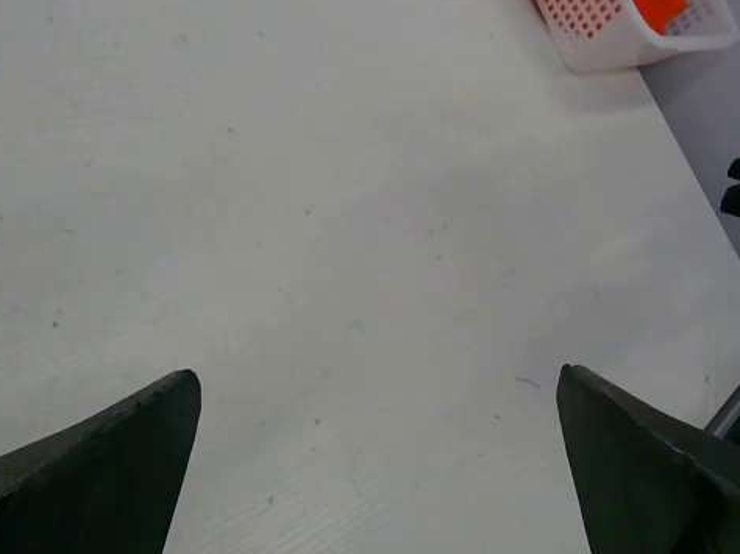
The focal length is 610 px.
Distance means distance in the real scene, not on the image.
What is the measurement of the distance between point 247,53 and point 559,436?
1.163ft

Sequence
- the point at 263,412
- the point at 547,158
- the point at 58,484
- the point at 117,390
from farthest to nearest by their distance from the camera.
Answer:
1. the point at 547,158
2. the point at 263,412
3. the point at 117,390
4. the point at 58,484

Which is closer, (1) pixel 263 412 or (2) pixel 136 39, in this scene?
(1) pixel 263 412

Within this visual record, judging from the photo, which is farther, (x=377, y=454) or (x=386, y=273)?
(x=386, y=273)

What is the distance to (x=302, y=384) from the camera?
1.166 ft

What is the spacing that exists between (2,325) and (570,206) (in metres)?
0.456

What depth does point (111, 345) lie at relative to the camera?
31.0cm

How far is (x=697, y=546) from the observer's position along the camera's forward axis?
3.03 inches

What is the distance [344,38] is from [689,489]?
454 millimetres

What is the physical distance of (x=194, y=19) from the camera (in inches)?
15.94

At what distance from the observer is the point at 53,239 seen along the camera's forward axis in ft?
1.027

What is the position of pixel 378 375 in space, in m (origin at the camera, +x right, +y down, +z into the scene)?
(0.006, 0.062, 0.385)

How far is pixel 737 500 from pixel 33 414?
0.956 feet

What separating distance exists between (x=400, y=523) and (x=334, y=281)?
5.96 inches

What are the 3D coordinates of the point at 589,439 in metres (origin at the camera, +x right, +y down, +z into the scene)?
(0.044, 0.033, 0.120)

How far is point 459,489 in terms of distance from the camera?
0.387 meters

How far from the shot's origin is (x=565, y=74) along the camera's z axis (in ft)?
2.095

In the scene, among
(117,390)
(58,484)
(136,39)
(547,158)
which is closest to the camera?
(58,484)

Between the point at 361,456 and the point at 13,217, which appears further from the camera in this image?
the point at 361,456

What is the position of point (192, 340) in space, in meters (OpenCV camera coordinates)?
(-0.094, 0.034, 0.331)

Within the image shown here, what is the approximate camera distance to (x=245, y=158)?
38.9 cm

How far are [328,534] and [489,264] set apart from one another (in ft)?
0.774

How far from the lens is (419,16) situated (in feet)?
1.756
